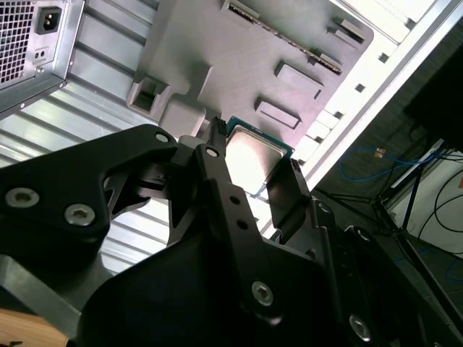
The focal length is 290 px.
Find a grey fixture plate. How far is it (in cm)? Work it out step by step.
Position in the image: (193, 32)
Edges: (156, 14), (339, 84)
Span in the image = sqrt((339 - 156)**2 + (84 - 14)**2) = 196 px
Actual span ~ 21.8 cm
Depth = focal length * actual span / span in the image = 290 * 21.8 / 196 = 32.3 cm
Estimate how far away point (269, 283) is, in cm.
6.7
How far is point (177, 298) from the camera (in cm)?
6.2
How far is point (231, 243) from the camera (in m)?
0.072
